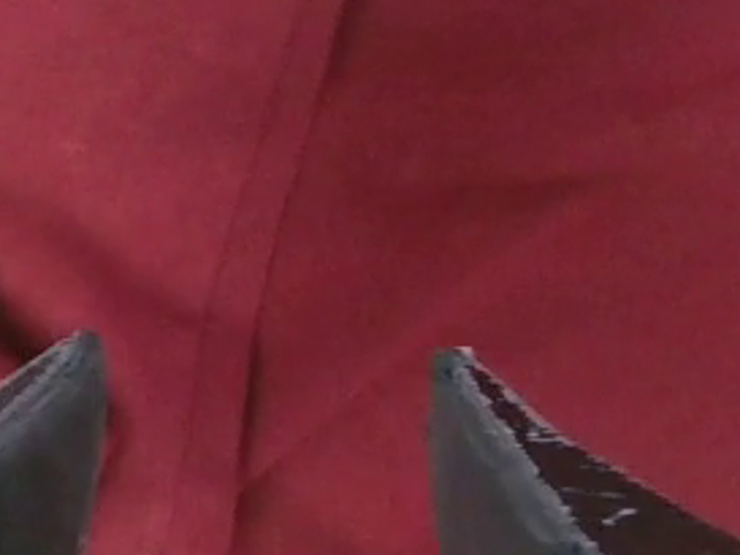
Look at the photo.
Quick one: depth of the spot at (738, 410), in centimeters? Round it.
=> 25 centimeters, roughly.
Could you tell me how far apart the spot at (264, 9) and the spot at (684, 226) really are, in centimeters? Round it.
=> Approximately 10 centimeters.
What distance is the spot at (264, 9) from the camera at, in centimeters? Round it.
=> The camera is 21 centimeters from the spot at (264, 9).
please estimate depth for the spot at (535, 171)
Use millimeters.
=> Somewhere near 228 millimeters.
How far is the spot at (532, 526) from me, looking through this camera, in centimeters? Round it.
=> Approximately 9 centimeters.
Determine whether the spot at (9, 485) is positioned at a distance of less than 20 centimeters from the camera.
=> Yes
